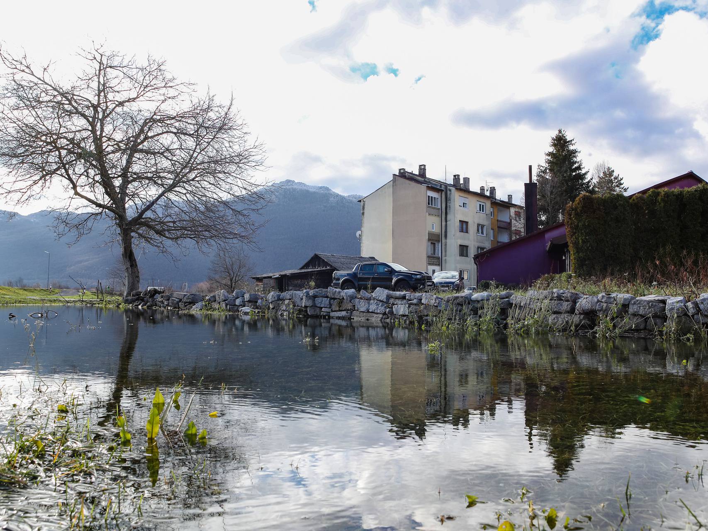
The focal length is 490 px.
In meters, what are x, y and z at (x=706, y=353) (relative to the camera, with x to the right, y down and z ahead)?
(5.10, 1.28, 7.19)

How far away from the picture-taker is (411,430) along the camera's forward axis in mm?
3281

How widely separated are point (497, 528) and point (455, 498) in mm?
290

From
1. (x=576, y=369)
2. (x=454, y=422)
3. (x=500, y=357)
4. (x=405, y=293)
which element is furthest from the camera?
(x=405, y=293)

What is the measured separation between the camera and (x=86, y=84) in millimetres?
19354

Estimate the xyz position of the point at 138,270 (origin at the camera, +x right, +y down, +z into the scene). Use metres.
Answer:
(-10.84, 0.27, 24.40)

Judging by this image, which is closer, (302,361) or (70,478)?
(70,478)

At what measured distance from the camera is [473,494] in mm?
2284

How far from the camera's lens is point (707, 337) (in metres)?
9.10

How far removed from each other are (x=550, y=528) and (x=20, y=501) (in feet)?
7.22

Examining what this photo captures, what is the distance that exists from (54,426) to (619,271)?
17625mm

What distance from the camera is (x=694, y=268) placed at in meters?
13.6

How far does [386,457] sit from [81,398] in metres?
2.75

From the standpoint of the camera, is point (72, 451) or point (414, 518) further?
point (72, 451)

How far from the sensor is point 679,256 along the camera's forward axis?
1652 centimetres

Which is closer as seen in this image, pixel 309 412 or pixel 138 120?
pixel 309 412

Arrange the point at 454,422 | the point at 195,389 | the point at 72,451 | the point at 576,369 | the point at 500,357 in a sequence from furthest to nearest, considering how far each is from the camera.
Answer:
1. the point at 500,357
2. the point at 576,369
3. the point at 195,389
4. the point at 454,422
5. the point at 72,451

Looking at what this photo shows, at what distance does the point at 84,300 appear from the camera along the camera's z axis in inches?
1008

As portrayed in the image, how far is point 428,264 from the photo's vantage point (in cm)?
5306

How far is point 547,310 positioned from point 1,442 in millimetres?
10360

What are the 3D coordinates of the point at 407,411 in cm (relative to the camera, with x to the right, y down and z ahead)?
(42, 113, 380)

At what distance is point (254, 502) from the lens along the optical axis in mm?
2148

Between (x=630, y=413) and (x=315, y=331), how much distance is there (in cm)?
813
